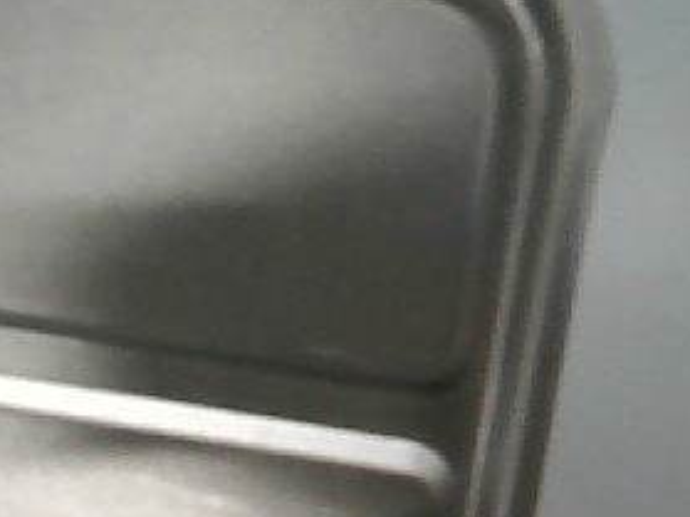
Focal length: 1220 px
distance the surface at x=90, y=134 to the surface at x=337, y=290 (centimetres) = 3.1
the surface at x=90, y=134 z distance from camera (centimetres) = 13.2
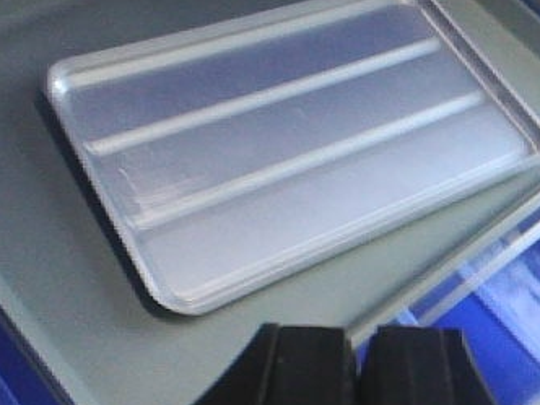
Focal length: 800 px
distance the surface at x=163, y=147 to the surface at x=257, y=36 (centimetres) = 9.5
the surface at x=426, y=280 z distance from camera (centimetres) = 38.2
